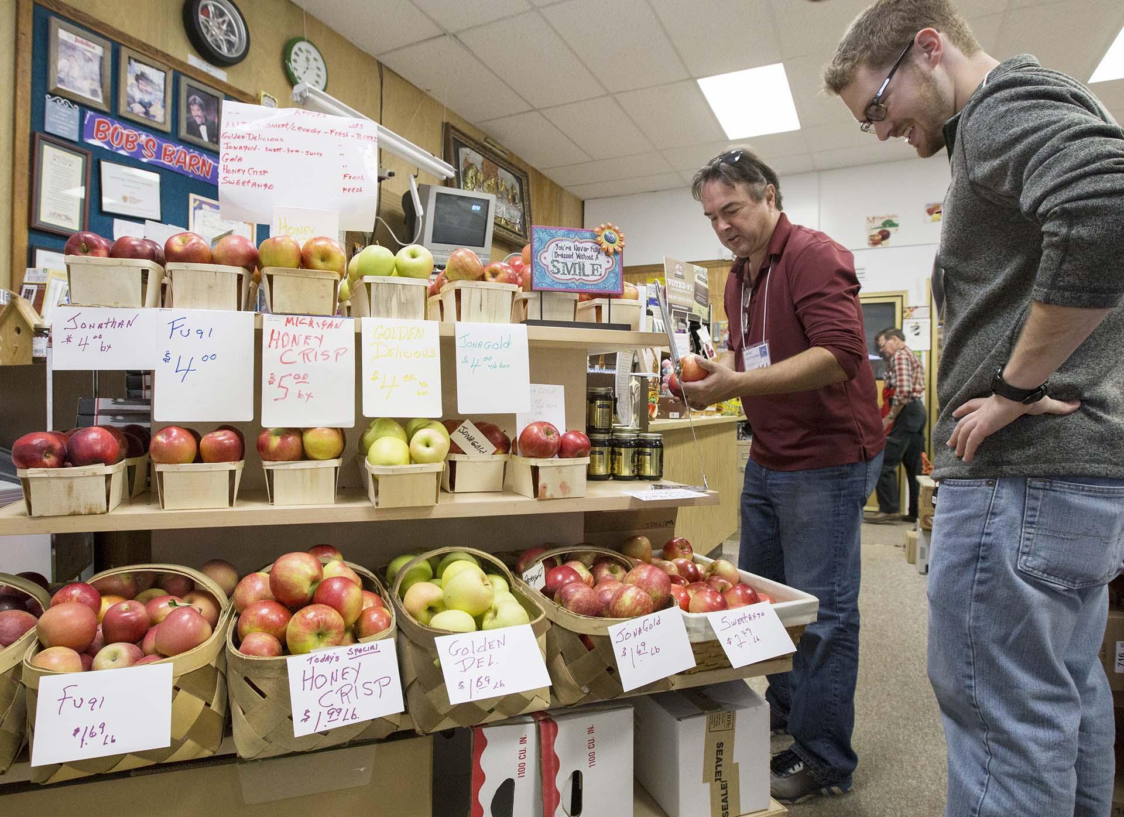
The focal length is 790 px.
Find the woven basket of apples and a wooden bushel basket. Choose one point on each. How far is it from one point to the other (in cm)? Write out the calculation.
Woven basket of apples: at (133, 641), depth ≈ 112.6 cm
Wooden bushel basket: at (184, 694), depth ≈ 103.6 cm
Difference in the image plane ≈ 12.4 cm
Depth difference = 112.6 - 103.6 = 9.0 cm
Total distance = sqrt(difference in the image plane^2 + depth difference^2) = sqrt(12.4^2 + 9.0^2) = 15.3 cm
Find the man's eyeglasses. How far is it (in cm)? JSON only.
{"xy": [877, 101], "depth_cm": 126.2}
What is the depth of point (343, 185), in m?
1.414
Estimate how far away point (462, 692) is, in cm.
110.6
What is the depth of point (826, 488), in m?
1.761
